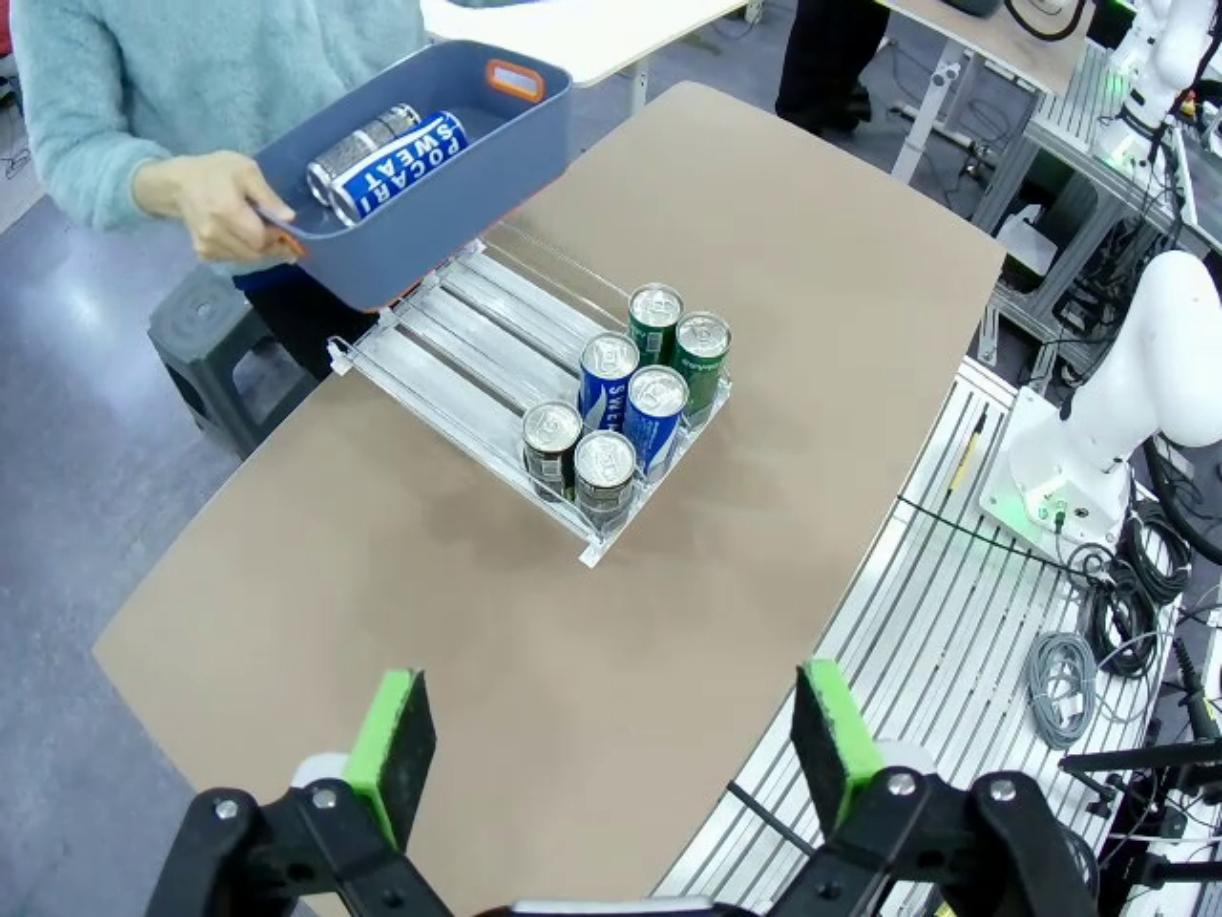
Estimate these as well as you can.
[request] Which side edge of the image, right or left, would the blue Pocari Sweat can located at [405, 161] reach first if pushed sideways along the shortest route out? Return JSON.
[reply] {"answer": "left"}
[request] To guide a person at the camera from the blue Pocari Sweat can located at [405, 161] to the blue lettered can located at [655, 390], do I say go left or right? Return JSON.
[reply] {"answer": "right"}
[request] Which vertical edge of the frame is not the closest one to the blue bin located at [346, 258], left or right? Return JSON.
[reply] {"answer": "right"}
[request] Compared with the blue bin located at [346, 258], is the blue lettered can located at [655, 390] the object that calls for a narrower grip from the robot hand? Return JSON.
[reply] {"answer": "yes"}
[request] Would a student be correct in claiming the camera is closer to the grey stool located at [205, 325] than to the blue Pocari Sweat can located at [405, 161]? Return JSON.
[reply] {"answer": "no"}
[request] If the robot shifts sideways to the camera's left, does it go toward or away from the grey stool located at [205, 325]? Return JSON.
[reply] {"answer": "toward"}
